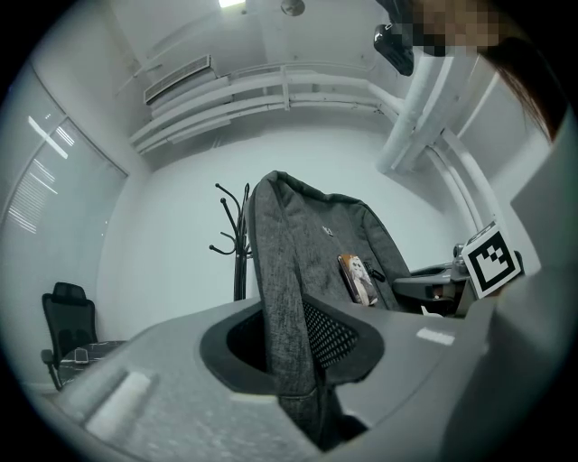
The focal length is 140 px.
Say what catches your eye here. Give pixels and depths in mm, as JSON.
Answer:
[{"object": "fabric strip", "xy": [287, 325], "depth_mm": 78}, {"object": "rack", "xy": [237, 244], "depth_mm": 581}]

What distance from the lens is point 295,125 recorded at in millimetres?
1392

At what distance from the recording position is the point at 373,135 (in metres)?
1.260

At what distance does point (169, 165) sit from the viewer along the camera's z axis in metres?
1.403

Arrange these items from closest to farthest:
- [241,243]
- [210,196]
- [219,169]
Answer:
[241,243] → [210,196] → [219,169]

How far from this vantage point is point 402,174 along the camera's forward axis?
1015 millimetres

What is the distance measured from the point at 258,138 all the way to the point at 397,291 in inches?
67.12

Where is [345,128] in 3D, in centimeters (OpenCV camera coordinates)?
(66.9, -120.3, 132.3)

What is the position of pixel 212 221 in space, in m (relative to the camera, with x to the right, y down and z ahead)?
(-0.582, -0.064, 0.959)

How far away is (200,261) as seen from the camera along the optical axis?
2.763 feet

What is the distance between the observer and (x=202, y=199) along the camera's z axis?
106.0 centimetres

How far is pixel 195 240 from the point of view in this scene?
910mm

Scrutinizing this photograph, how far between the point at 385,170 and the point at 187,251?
1.775 m

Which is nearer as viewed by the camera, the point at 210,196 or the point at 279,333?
the point at 279,333

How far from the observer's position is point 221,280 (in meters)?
0.783

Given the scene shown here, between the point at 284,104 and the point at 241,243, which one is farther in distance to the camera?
the point at 284,104

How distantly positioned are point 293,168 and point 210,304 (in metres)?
1.193

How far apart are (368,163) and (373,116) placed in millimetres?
1224
